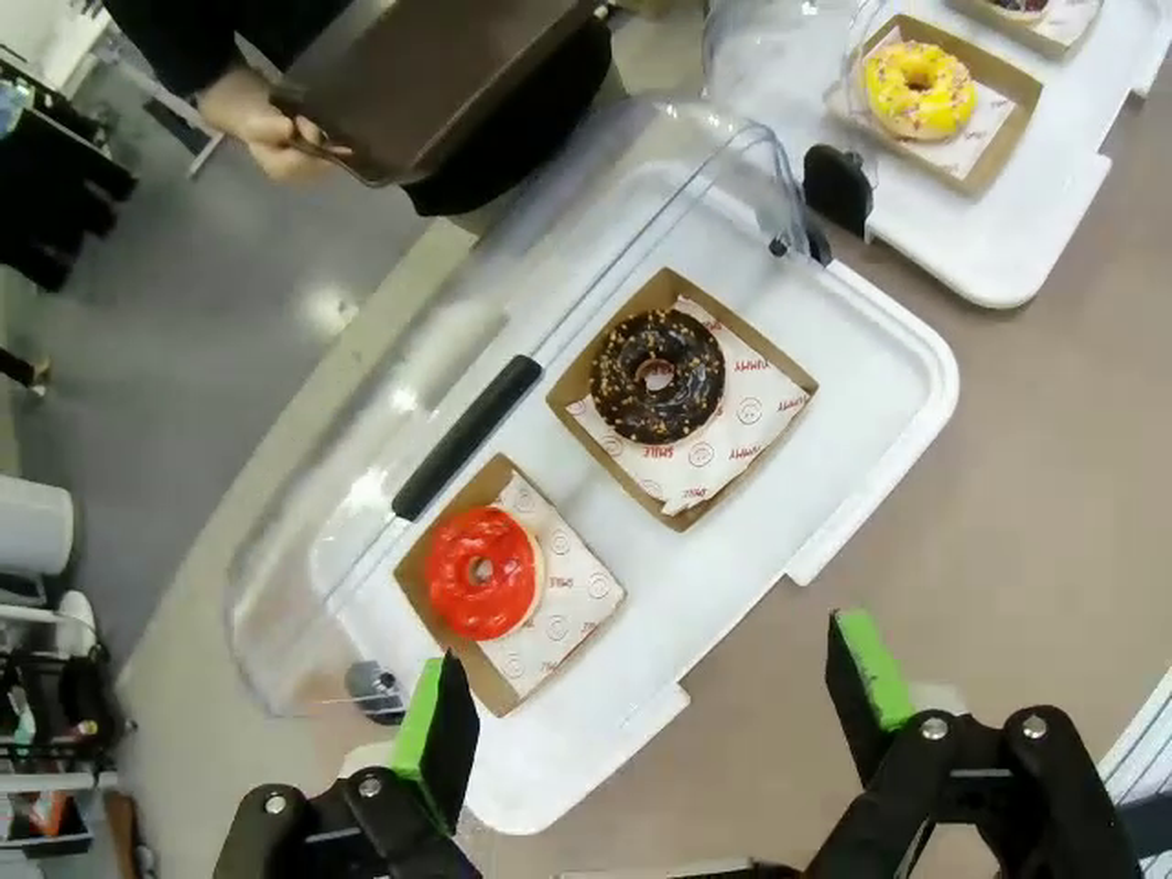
In the camera view, does sliding the chocolate donut at pixel column 652, row 339 away from the yellow donut at pixel column 922, row 92 mean moving it left or right? left
If you removed whichever of the yellow donut at pixel column 922, row 92 or the chocolate donut at pixel column 652, row 339 is further right in the image, which would remain? the chocolate donut
A scanner reads this picture one horizontal line at a time, beginning with the bottom line. Which of the chocolate donut at pixel column 652, row 339 or the yellow donut at pixel column 922, row 92 does it reach first? the chocolate donut
